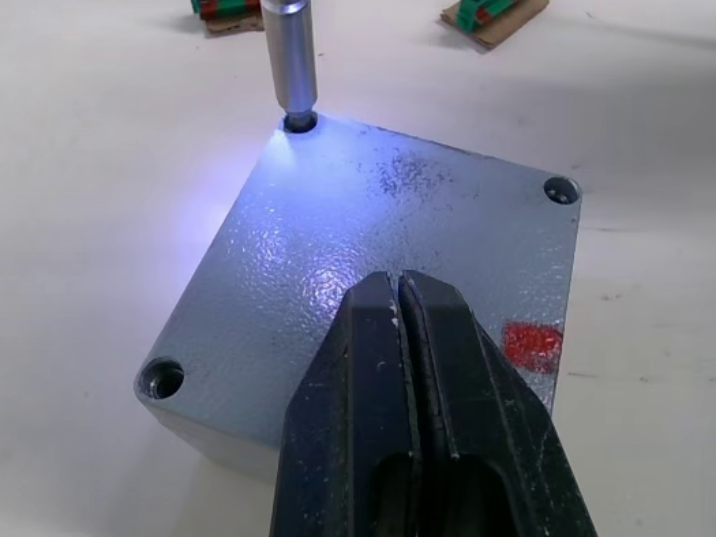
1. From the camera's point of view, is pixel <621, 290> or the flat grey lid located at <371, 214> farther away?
pixel <621, 290>
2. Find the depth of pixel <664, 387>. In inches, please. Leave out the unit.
6.2
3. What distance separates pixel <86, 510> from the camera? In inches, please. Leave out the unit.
5.2
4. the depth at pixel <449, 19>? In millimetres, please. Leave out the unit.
230
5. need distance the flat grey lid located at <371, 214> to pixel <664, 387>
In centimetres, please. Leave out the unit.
10.6
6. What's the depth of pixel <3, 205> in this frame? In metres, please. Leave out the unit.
0.176
